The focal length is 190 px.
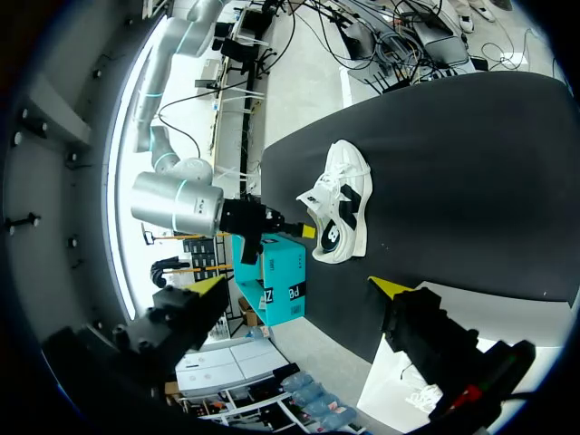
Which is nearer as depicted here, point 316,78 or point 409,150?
point 409,150

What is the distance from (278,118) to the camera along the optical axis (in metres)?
2.37

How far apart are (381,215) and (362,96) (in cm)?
128.8

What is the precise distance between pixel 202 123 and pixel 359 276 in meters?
3.47

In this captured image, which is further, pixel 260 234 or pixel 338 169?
pixel 338 169

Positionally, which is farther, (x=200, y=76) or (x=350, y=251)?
(x=200, y=76)

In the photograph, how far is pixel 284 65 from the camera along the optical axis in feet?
7.21

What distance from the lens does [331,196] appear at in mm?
404

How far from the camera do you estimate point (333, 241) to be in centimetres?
41.3

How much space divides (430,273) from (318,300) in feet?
1.29

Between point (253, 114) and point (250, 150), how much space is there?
712 millimetres

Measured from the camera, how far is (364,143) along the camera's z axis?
1.358 feet

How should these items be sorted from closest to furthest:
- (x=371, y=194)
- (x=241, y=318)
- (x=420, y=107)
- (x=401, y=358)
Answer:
(x=401, y=358) < (x=420, y=107) < (x=371, y=194) < (x=241, y=318)

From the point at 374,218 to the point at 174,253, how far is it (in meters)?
3.28

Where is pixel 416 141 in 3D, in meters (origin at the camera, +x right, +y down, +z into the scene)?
(0.240, -0.140, 0.302)

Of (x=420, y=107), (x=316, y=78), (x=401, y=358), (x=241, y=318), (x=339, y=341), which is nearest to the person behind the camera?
(x=401, y=358)

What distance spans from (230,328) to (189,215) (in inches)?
146.68

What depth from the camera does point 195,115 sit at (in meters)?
2.75

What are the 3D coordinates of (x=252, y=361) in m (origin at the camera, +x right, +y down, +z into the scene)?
(-0.696, 2.454, 2.405)

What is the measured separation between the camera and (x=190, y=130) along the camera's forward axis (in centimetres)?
274.6

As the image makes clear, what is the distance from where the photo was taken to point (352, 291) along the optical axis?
1.525 ft

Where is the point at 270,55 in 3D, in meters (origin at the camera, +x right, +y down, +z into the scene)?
(-0.423, -2.793, 2.516)

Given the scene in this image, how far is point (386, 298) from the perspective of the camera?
0.08 metres
